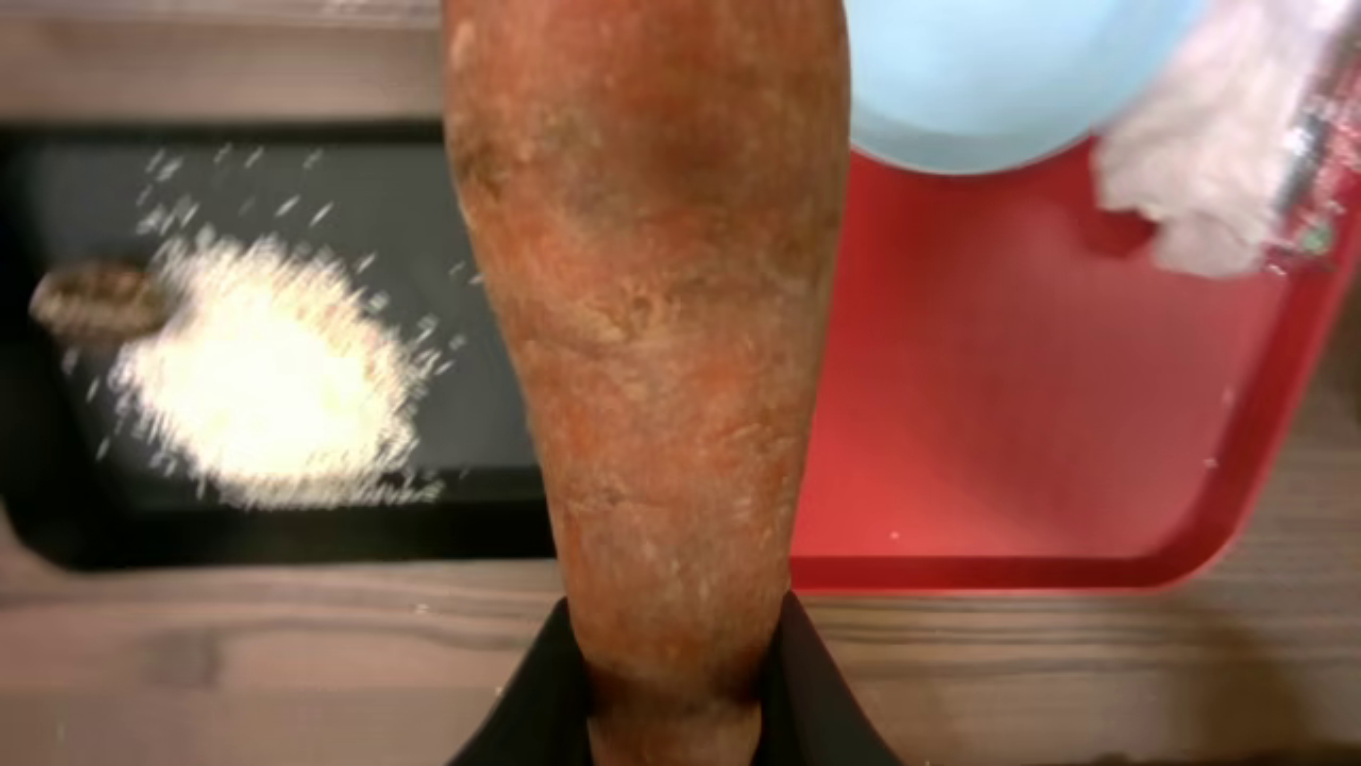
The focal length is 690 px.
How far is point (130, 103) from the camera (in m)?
0.269
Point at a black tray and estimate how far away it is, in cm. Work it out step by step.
Location: (101, 513)
Opposite edges: (272, 128), (276, 562)
Span in pixels = √((276 - 272)² + (562 - 128)²) = 434 px
Real span ≈ 18.9 cm
Distance = focal length · real span / span in pixels = 690 · 18.9 / 434 = 30.0 cm
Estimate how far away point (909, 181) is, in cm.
29.9
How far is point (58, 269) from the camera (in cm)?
28.7
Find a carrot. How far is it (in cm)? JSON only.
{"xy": [649, 113], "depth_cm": 5.3}
